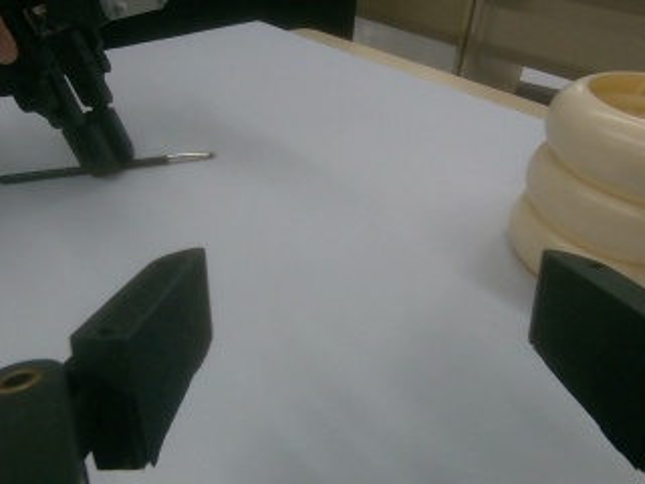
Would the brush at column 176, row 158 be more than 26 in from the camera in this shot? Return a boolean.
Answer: False
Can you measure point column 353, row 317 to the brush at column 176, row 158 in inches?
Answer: It comes to 7.9 in.
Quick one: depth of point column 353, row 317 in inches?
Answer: The depth is 9.0 in.
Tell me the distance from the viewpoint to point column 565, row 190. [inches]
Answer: It's roughly 8.6 in from the lens.
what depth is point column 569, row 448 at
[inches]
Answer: Approximately 7.1 in.
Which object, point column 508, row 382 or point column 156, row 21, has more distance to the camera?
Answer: point column 156, row 21
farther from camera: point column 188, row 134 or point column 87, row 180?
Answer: Point column 188, row 134 lies farther out.
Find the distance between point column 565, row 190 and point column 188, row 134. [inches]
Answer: About 11.4 in apart.
